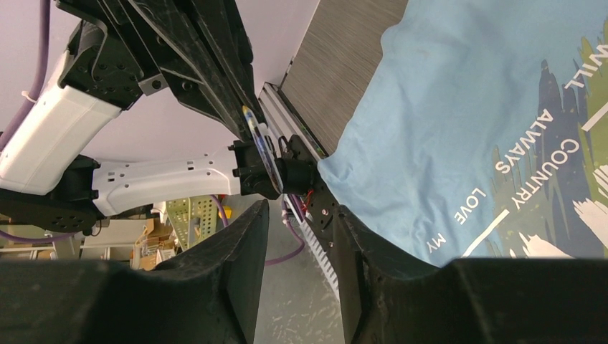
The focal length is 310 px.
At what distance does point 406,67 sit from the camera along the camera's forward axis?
0.412 m

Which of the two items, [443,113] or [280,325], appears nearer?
[443,113]

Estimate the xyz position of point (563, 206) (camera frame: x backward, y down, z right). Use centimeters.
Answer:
(-26.4, 2.8, 22.1)

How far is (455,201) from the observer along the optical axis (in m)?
0.341

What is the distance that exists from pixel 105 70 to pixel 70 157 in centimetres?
13.0

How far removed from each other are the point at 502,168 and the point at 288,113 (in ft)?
1.430

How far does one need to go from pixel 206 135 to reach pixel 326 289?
0.491 m

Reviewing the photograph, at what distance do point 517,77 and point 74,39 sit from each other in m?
0.421

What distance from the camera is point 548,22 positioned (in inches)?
11.19

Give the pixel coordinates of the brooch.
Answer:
(256, 137)

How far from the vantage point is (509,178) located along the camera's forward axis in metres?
0.300

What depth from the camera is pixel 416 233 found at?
370 millimetres

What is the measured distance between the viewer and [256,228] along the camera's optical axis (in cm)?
10.7

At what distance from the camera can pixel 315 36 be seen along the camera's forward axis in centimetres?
60.5

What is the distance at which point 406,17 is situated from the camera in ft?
1.384

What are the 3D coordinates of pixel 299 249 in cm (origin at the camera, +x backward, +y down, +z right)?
(-57.4, 14.2, -1.2)

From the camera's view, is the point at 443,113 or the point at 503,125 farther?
the point at 443,113

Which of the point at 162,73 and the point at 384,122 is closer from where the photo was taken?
the point at 162,73
